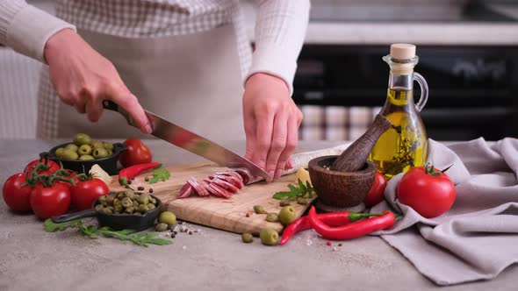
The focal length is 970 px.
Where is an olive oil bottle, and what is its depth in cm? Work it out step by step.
Location: (402, 116)
Edges: (397, 173), (406, 44)
Size in pixels = √((406 − 397)² + (173 − 44)²) = 129 px
Physical size ≈ 19.1 cm
Depth = focal length × physical size ÷ size in pixels = 970 × 19.1 ÷ 129 = 143.6 cm
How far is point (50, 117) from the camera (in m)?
1.877
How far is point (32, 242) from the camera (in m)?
1.304
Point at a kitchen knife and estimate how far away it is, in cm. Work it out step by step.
Location: (192, 142)
Edges: (103, 102), (269, 177)
Size in pixels = √((269 − 103)² + (177 − 102)²) = 182 px
Physical size ≈ 28.5 cm
Depth = focal length × physical size ÷ size in pixels = 970 × 28.5 ÷ 182 = 151.9 cm
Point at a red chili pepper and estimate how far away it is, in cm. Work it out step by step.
Location: (324, 218)
Edges: (283, 231), (378, 214)
Size in pixels = √((378 − 283)² + (231 − 214)²) = 97 px
Physical size ≈ 13.3 cm
Depth = focal length × physical size ÷ size in pixels = 970 × 13.3 ÷ 97 = 133.0 cm
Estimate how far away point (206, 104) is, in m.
1.864
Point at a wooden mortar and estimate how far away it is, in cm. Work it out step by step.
Location: (340, 182)
Edges: (310, 176), (370, 188)
Size in pixels = √((370 − 310)² + (188 − 176)²) = 61 px
Physical size ≈ 8.4 cm
Depth = focal length × physical size ÷ size in pixels = 970 × 8.4 ÷ 61 = 133.6 cm
